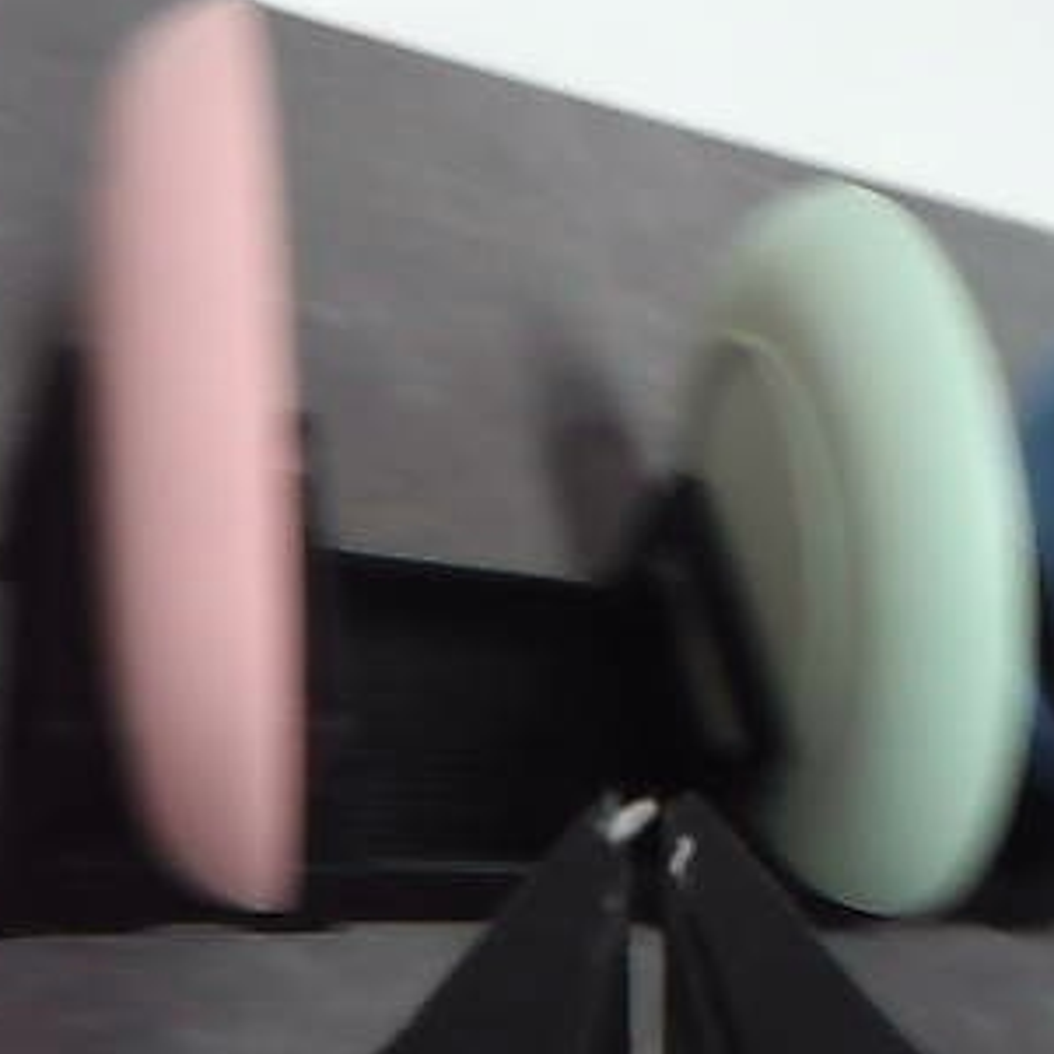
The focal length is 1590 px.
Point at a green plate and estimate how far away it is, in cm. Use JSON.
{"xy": [849, 435], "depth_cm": 36.2}
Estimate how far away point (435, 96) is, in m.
0.730
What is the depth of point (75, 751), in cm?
32.8
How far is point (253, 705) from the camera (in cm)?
28.4
